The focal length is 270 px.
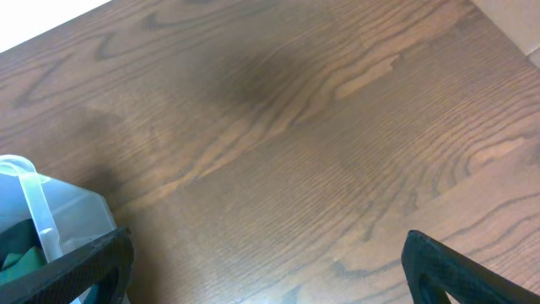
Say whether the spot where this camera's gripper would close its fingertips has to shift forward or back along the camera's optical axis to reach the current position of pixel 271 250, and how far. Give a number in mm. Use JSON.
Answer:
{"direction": "forward", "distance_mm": 255}

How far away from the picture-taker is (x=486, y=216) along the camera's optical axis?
1.139 ft

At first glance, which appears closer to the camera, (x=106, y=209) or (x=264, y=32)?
(x=106, y=209)

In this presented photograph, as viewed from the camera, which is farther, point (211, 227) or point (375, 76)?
point (375, 76)

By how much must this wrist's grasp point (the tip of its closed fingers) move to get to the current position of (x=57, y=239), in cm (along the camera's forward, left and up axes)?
(14.0, 18.1, -4.2)

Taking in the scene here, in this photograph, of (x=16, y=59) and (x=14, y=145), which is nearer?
(x=14, y=145)

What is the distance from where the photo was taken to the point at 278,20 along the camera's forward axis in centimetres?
43.6

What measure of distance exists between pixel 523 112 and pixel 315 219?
328 mm

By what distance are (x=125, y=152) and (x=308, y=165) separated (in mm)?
262

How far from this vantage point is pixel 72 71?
430 millimetres

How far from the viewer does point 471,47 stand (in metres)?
0.408

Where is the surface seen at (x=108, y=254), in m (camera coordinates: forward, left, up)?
(0.081, 0.047, -0.031)

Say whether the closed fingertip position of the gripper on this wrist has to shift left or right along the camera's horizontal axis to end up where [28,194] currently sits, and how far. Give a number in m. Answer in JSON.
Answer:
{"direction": "left", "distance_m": 0.214}

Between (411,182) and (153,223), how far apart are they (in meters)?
0.347

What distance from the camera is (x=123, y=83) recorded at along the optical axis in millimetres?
421

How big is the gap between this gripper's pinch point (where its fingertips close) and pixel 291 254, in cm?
27.1

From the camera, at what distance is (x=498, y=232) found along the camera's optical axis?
0.342 metres

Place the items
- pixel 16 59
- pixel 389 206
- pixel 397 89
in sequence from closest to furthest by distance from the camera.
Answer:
pixel 389 206 → pixel 397 89 → pixel 16 59

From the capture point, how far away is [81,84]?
423mm

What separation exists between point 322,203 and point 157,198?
0.734ft

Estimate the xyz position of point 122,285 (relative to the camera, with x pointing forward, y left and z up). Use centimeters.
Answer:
(8.9, 4.8, -4.4)

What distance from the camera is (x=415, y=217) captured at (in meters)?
0.351

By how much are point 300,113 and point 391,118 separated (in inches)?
5.06

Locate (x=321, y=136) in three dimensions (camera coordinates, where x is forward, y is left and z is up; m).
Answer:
(0.384, -0.075, 0.020)

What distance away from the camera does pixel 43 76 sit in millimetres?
429

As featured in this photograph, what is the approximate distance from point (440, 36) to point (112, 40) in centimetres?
51.8

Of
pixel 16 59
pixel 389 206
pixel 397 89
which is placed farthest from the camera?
pixel 16 59
